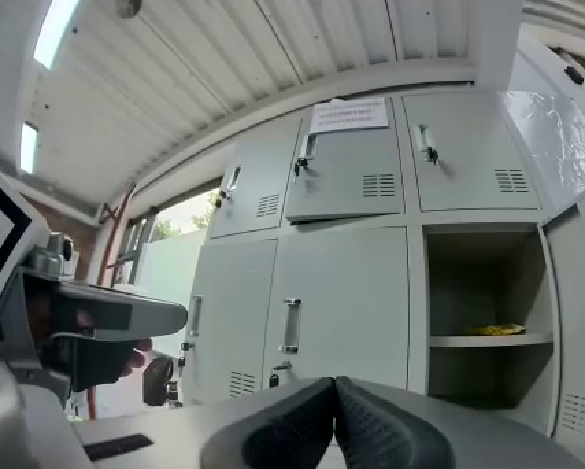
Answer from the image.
Estimate the real-world distance between the spot at (167, 339) and the spot at (315, 261). (in centimeters) Tell me briefly.
Answer: I'd say 227.6 centimeters.
What's the depth of the spot at (315, 261) in this frame? (in centimeters) Tell me briefly.
Answer: Roughly 42.8 centimeters.
hey which is further back, the spot at (251, 121) or the spot at (461, 373)
Tell me briefly.
Answer: That would be the spot at (251, 121).
